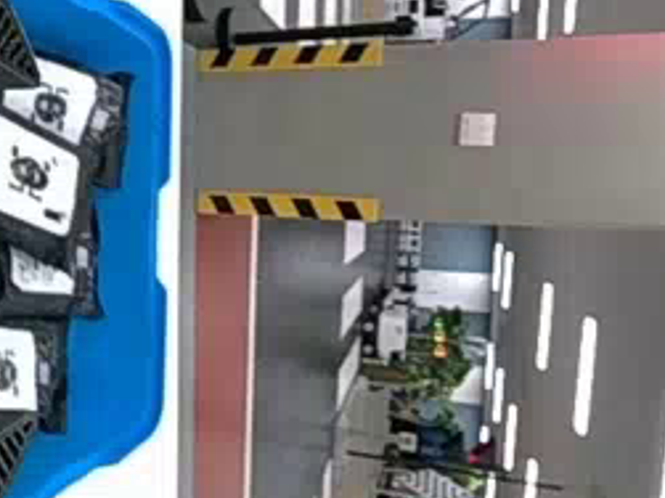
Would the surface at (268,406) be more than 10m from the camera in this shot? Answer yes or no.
No.
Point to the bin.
(144,279)
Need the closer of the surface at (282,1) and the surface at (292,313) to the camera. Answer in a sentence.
Of the surface at (282,1) and the surface at (292,313), the one in front from the camera's view is the surface at (282,1).
